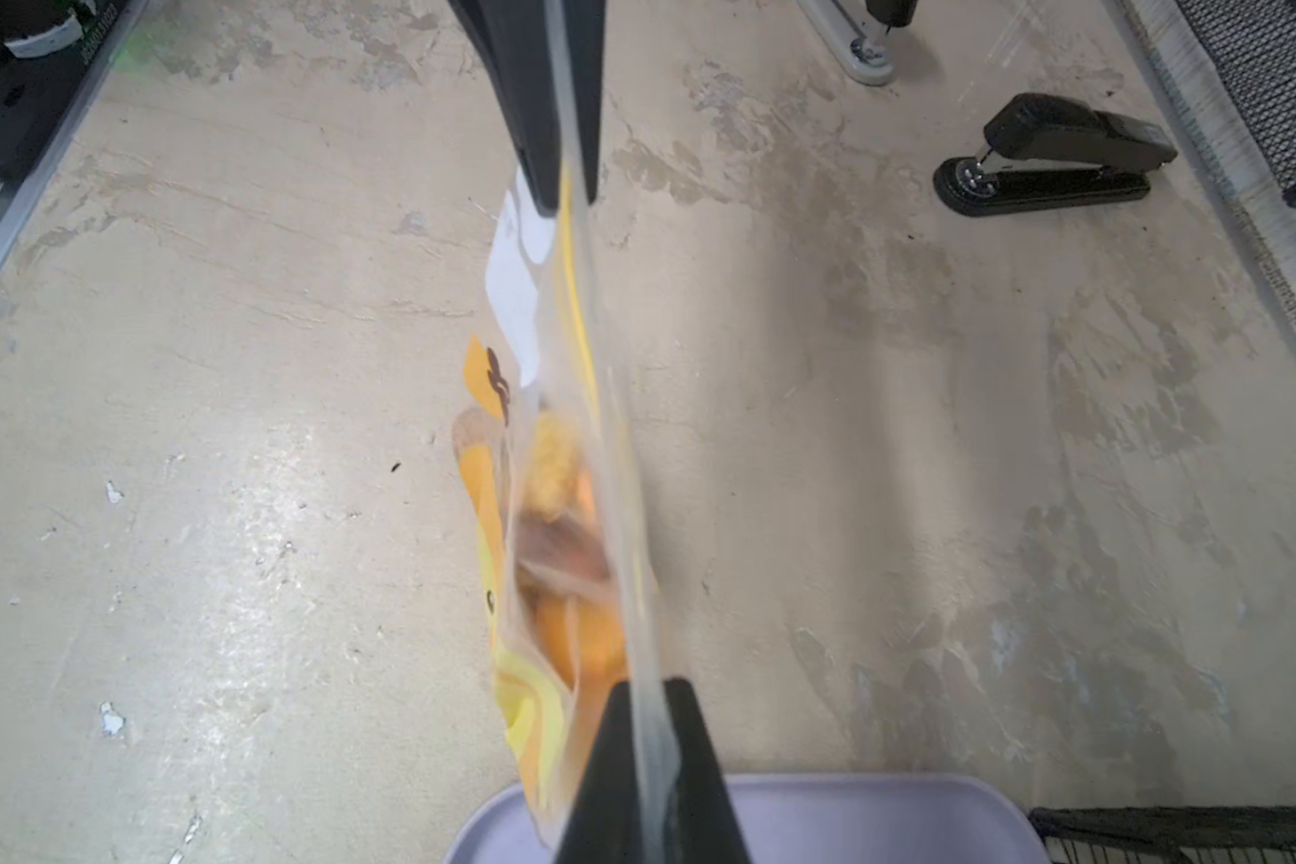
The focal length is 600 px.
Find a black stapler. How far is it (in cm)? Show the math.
Position in the image: (1064, 153)
Opposite edges: (945, 161), (1166, 137)
Apparent size = √((1166 − 945)² + (161 − 137)²) = 222 px
Physical size ≈ 13.9 cm
Distance = focal length × physical size / apparent size = 600 × 13.9 / 222 = 37.6 cm
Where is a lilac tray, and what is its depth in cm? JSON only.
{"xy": [881, 844], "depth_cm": 23.1}
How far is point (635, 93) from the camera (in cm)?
38.9
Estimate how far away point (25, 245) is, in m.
0.287
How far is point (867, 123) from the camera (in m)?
0.408
